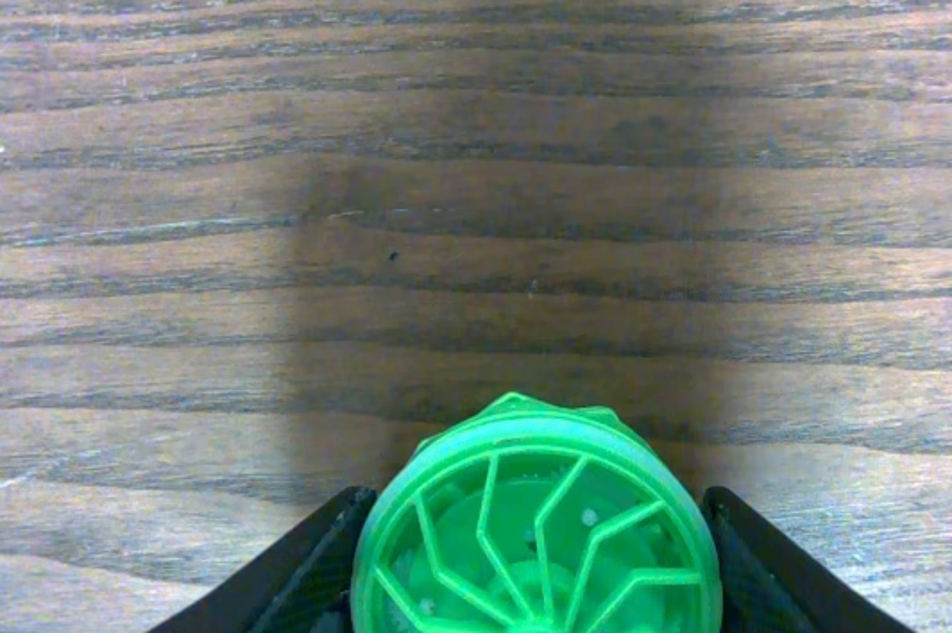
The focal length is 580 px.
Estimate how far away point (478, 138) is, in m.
0.098
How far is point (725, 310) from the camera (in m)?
0.100
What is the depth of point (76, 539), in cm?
10.5
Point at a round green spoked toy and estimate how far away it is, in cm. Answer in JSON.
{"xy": [535, 535], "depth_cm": 7.7}
